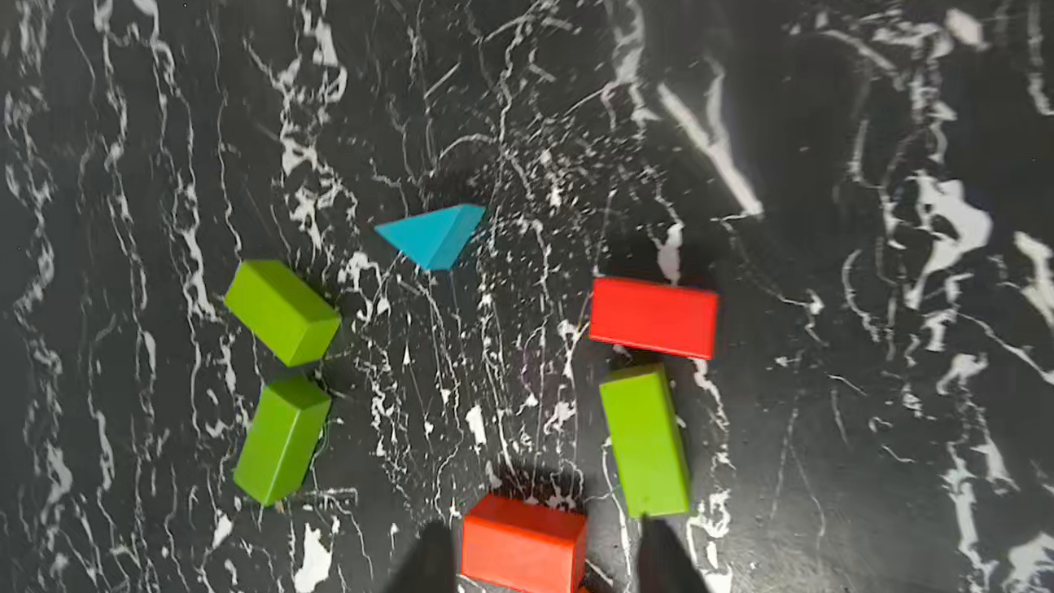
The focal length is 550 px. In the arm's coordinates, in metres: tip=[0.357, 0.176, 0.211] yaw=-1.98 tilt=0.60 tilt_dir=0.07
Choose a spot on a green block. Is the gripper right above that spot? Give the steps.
Green block: pixel (635, 394)
Spot straight below the gripper: (671, 368)
Error right in the image ≈ -0.015 m
Error up in the image ≈ -0.010 m
Image right, in the arm's axes = (cos(yaw), sin(yaw)) = (cos(-1.98), sin(-1.98)) = (-0.398, -0.917)
Image up, in the arm's axes = (-sin(yaw), cos(yaw)) = (0.917, -0.398)
Move = error right × image right + error up × image up = -0.015 × (-0.398, -0.917) + (-0.010) × (0.917, -0.398) = (-0.003, 0.018) m
Goal = tip + move = (0.357, 0.176) + (-0.003, 0.018) = (0.354, 0.194) m
Distance to move = √((-0.003)² + 0.018²) = 0.018 m
Lined up (within 0.02 m)? 0.018 < 0.02, so yes
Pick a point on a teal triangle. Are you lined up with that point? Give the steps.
Teal triangle: pixel (429, 238)
Spot straight below the gripper: (671, 368)
Error right in the image ≈ -0.125 m
Error up in the image ≈ 0.060 m
Image right, in the arm's axes = (cos(yaw), sin(yaw)) = (cos(-1.98), sin(-1.98)) = (-0.398, -0.917)
Image up, in the arm's axes = (-sin(yaw), cos(yaw)) = (0.917, -0.398)
Move = error right × image right + error up × image up = -0.125 × (-0.398, -0.917) + 0.060 × (0.917, -0.398) = (0.105, 0.091) m
Goal = tip + move = (0.357, 0.176) + (0.105, 0.091) = (0.462, 0.267) m
Distance to move = √(0.105² + 0.091²) = 0.139 m
Lined up (within 0.02 m)? 0.139 ≥ 0.02, so no
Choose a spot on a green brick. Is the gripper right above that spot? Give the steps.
Green brick: pixel (293, 404)
Spot straight below the gripper: (671, 368)
Error right in the image ≈ -0.216 m
Error up in the image ≈ -0.028 m
Image right, in the arm's axes = (cos(yaw), sin(yaw)) = (cos(-1.98), sin(-1.98)) = (-0.398, -0.917)
Image up, in the arm's axes = (-sin(yaw), cos(yaw)) = (0.917, -0.398)
Move = error right × image right + error up × image up = -0.216 × (-0.398, -0.917) + (-0.028) × (0.917, -0.398) = (0.060, 0.209) m
Goal = tip + move = (0.357, 0.176) + (0.060, 0.209) = (0.417, 0.385) m
Distance to move = √(0.060² + 0.209²) = 0.217 m
Lined up (within 0.02 m)? 0.217 ≥ 0.02, so no
